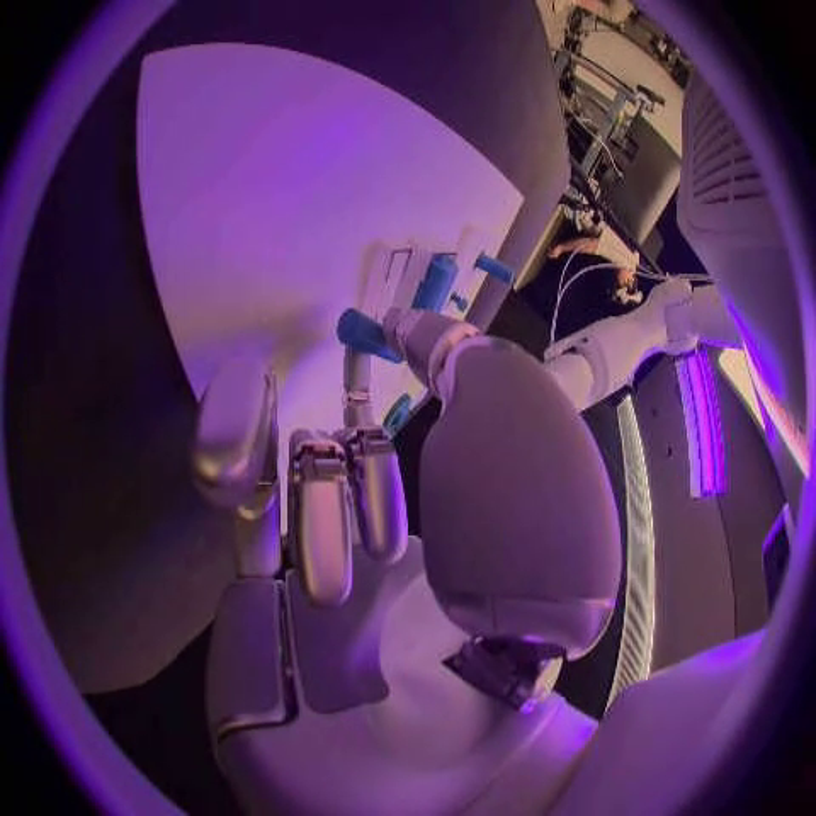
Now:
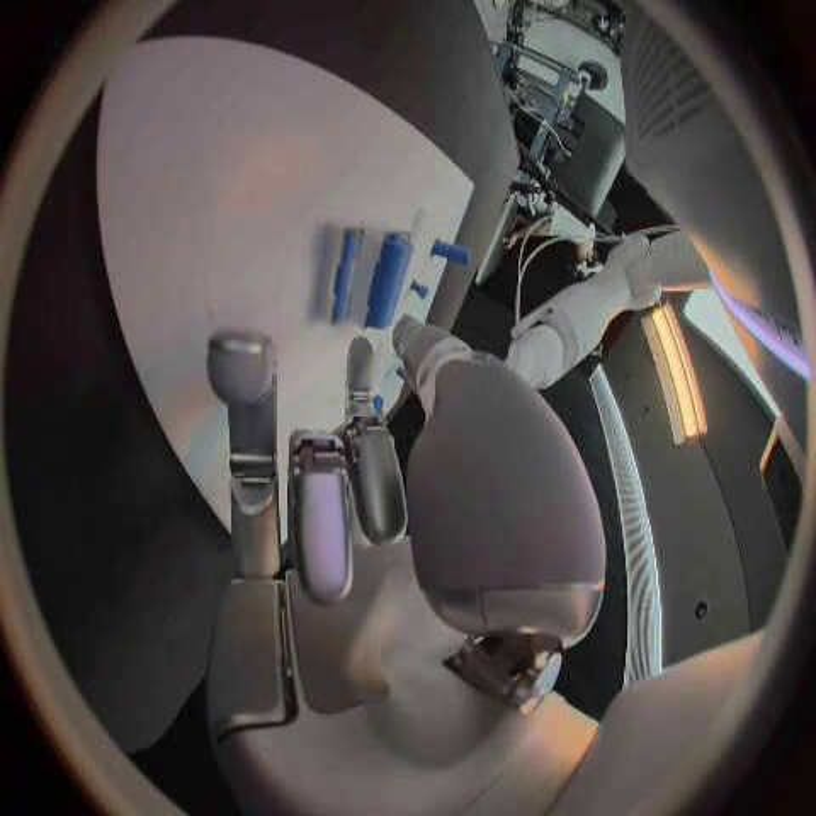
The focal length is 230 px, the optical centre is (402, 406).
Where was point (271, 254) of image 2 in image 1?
[320, 267]
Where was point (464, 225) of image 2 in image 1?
[509, 238]
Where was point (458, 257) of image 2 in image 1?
[500, 274]
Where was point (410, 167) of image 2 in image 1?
[462, 185]
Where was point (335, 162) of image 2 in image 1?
[389, 180]
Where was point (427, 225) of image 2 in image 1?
[473, 241]
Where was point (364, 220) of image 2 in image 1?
[413, 238]
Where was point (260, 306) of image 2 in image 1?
[306, 315]
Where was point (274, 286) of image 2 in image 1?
[321, 297]
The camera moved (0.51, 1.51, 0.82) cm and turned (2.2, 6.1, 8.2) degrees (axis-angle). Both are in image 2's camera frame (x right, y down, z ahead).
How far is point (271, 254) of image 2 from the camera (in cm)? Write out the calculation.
Match in image 1: (320, 267)
Lens distortion: too large to triangulate
Depth ≈ 9.4 cm
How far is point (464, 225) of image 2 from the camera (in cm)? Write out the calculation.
Match in image 1: (509, 238)
Lens distortion: too large to triangulate
Depth ≈ 33.6 cm
